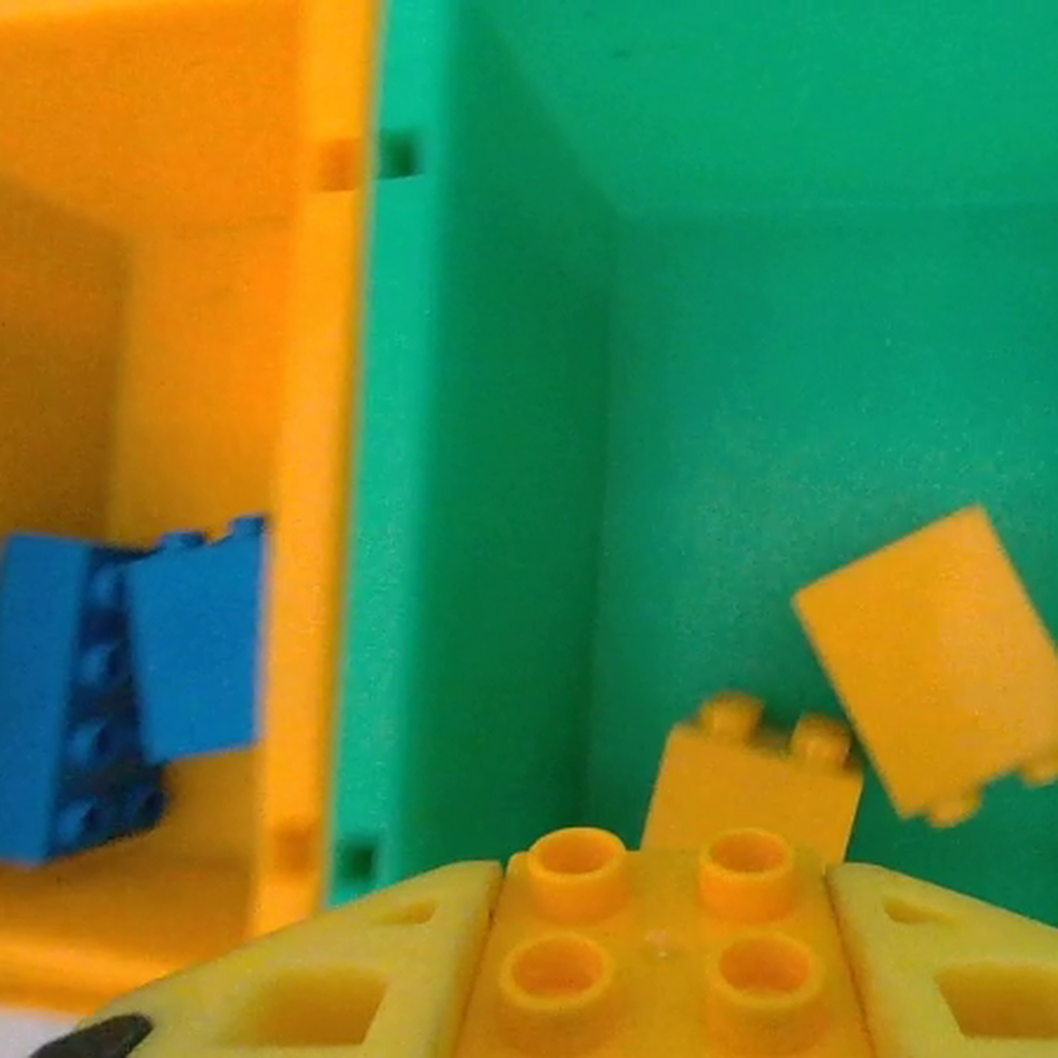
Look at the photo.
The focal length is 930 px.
The yellow brick seen at (958, 694) is roughly 3.2 centimeters across.
The yellow-orange bin seen at (132, 170) lies at a distance from the blue brick seen at (64, 781) of about 12.1 centimeters.
